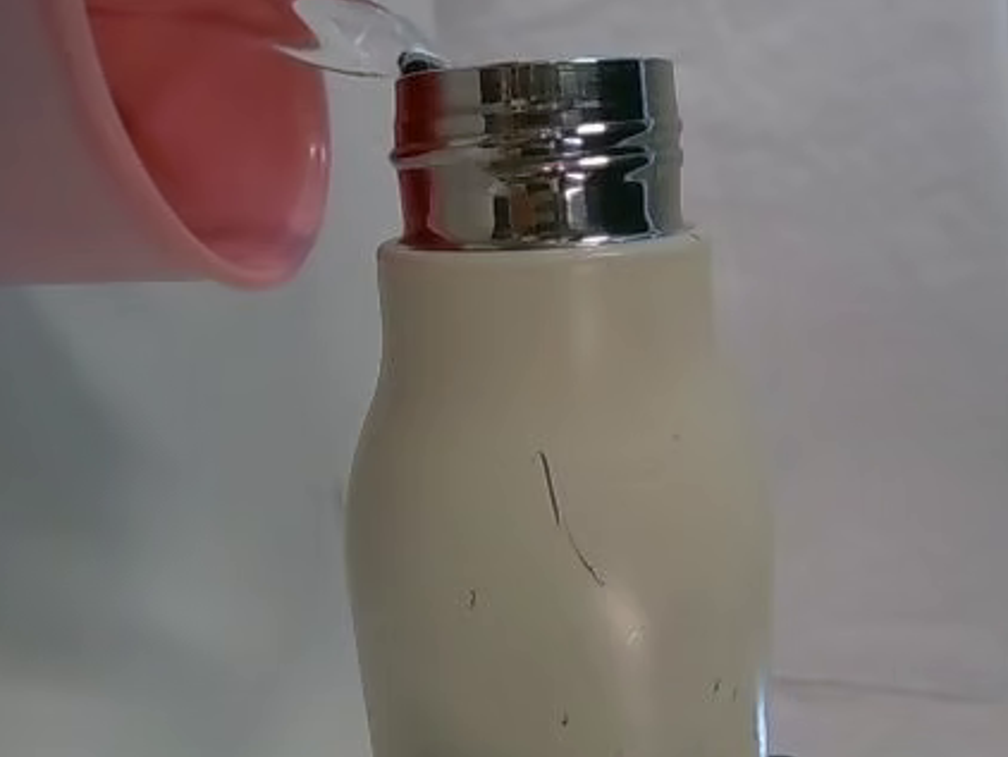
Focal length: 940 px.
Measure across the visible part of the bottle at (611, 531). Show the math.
Actual size ≈ 6.2 cm
Opposite edges: (346, 543), (769, 525)
Size in the image = √((769 - 346)² + (543 - 525)²) = 423 px
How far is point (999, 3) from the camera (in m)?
0.502
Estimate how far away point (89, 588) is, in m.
0.221
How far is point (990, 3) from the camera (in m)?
0.501
